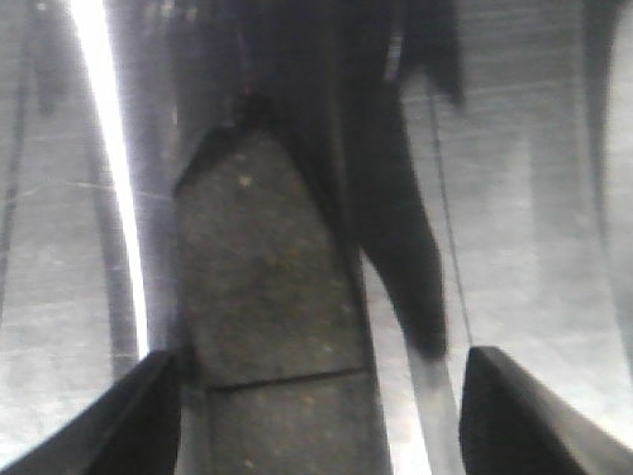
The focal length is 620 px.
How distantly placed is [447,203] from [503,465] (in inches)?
2.36

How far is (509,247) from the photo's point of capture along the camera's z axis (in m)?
0.144

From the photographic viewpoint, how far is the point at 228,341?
13.2 centimetres

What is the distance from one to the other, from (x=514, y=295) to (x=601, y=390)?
32 millimetres

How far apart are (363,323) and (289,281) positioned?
0.063 feet

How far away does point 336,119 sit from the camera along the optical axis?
13.6 cm

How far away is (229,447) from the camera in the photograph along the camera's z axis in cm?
13.4

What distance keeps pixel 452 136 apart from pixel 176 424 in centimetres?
8.4

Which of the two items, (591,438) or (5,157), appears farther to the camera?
(5,157)

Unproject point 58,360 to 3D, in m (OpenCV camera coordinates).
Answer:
(-0.056, 0.027, 0.139)

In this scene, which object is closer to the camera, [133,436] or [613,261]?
[133,436]

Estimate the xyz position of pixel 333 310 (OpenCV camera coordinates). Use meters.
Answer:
(0.004, 0.016, 0.133)

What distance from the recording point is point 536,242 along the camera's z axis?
0.473ft

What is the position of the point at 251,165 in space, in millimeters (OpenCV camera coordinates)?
(-14, -15, 130)

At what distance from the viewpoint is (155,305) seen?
139 millimetres

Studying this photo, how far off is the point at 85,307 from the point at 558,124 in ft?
0.371

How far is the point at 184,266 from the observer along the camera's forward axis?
0.131 metres

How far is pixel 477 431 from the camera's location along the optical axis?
0.111m

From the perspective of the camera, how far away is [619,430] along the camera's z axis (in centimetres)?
15.0

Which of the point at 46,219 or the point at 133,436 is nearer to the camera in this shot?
the point at 133,436

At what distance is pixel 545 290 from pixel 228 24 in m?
0.093
